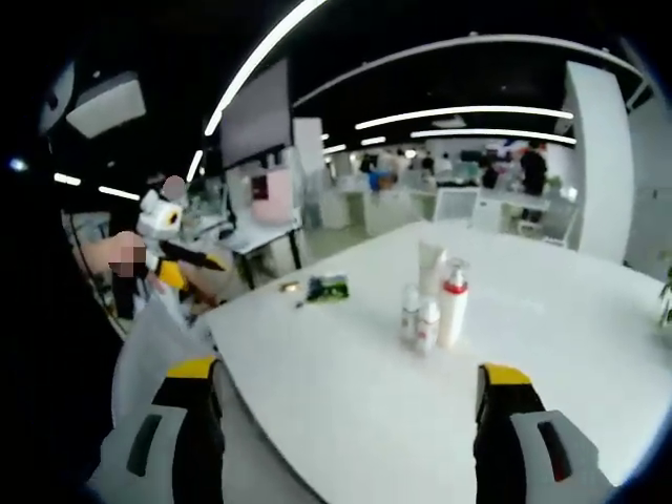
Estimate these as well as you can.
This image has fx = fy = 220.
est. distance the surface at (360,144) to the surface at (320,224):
2.484 metres
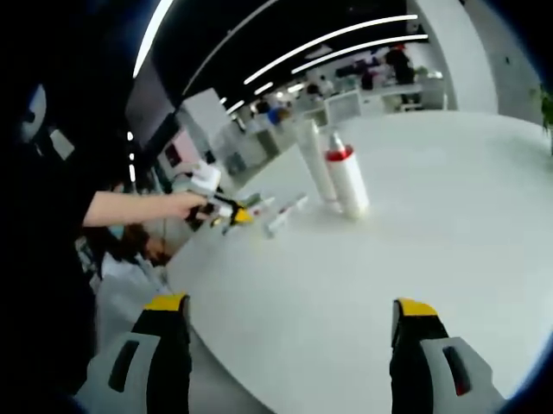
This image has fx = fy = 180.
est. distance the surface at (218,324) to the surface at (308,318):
0.163 metres
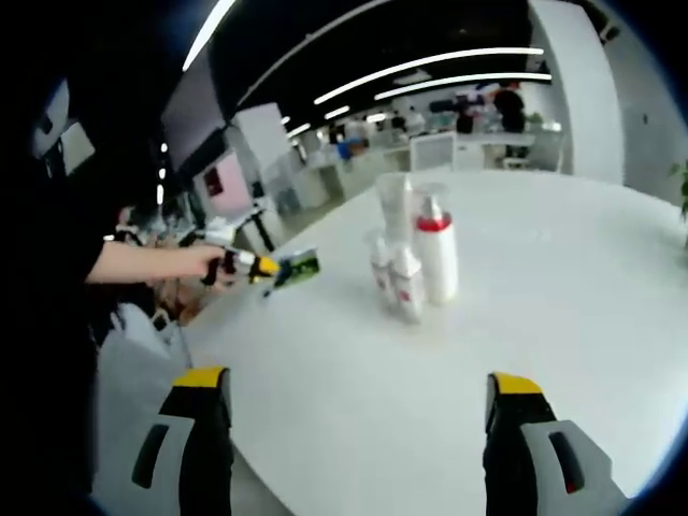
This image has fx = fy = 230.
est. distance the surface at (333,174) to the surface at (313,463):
3.962 metres
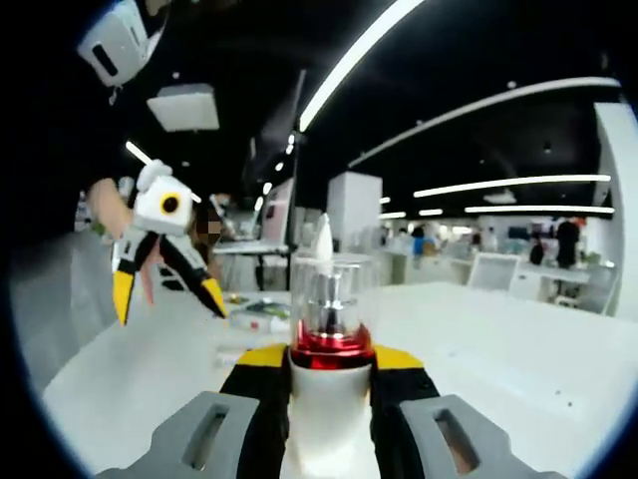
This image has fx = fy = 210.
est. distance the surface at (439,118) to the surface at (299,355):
3.254 metres
